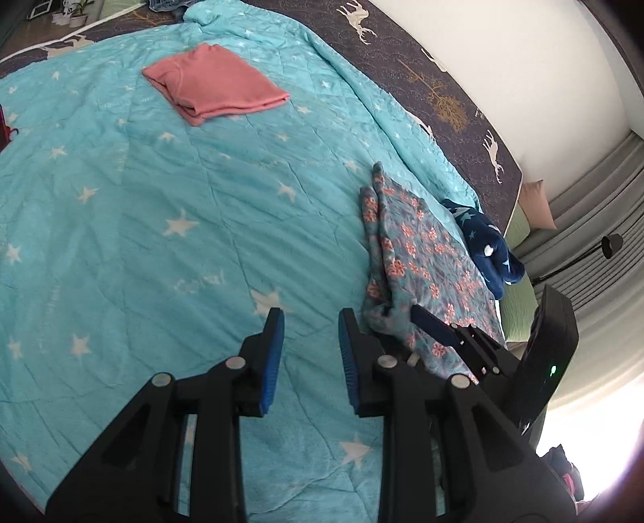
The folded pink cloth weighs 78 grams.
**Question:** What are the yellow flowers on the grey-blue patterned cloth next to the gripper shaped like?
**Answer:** The flowers on that cloth are not yellow; they are red or coral.

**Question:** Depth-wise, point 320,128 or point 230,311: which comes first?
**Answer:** The closer one is point 230,311.

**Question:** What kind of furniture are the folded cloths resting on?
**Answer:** A bed

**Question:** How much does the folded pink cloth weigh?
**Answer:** The folded pink cloth weighs 78 grams.

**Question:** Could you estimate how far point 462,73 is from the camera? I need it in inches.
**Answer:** I'd say 32.6 in.

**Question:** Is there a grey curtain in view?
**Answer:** Yes, on the right side

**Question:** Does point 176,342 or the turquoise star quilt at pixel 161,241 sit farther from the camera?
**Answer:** The more distant is the turquoise star quilt at pixel 161,241.

